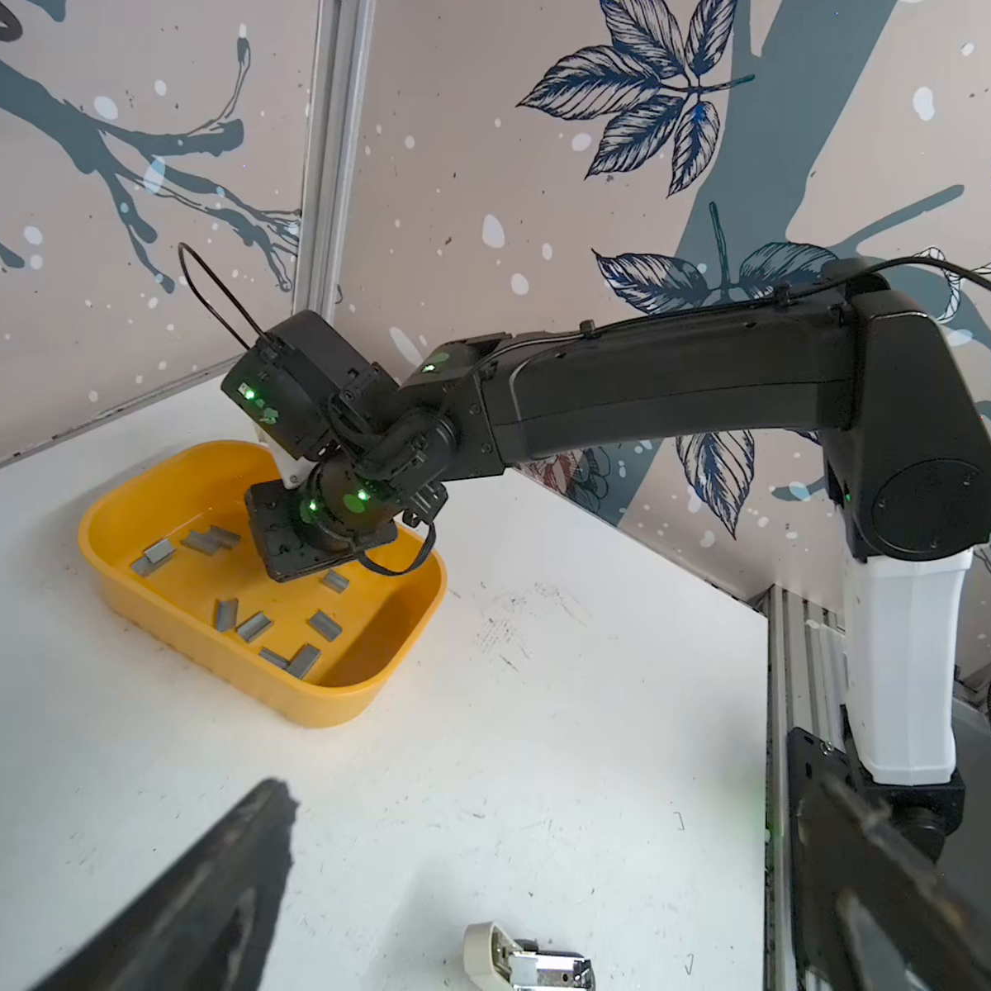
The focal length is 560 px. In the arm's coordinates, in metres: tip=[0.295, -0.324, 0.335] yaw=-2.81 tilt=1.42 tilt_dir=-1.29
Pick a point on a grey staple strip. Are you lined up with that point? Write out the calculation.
Grey staple strip: at (308, 651)
Spot straight below the gripper: below the image
Error right in the image ≈ -0.087 m
Error up in the image ≈ 0.239 m
Image right, in the arm's axes = (cos(yaw), sin(yaw)) = (cos(-2.81), sin(-2.81)) = (-0.946, -0.326)
Image up, in the arm's axes = (-sin(yaw), cos(yaw)) = (0.326, -0.946)
Move = error right * image right + error up * image up = -0.087 * (-0.946, -0.326) + 0.239 * (0.326, -0.946) = (0.160, -0.198) m
Goal = tip + move = (0.295, -0.324) + (0.160, -0.198) = (0.455, -0.522) m
Distance to move = sqrt(0.160^2 + (-0.198)^2) = 0.255 m
Lined up (within 0.02 m)? 0.255 >= 0.02, so no
